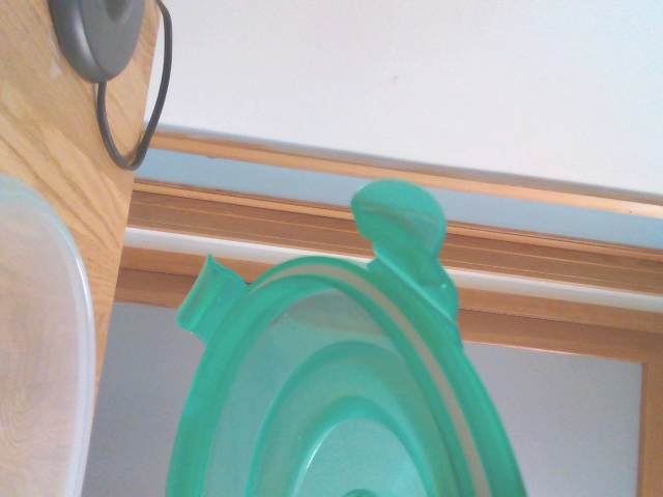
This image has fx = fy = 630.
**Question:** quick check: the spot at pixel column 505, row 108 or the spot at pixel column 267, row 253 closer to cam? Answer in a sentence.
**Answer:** Pretty sure it's the spot at pixel column 505, row 108.

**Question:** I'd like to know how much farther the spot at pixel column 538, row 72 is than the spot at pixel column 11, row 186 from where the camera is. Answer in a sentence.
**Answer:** I'd say 0.464 meters.

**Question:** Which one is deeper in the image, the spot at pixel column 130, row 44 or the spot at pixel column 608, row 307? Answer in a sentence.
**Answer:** That's the spot at pixel column 608, row 307.

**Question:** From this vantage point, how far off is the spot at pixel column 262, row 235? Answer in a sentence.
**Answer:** That's 1.406 meters.

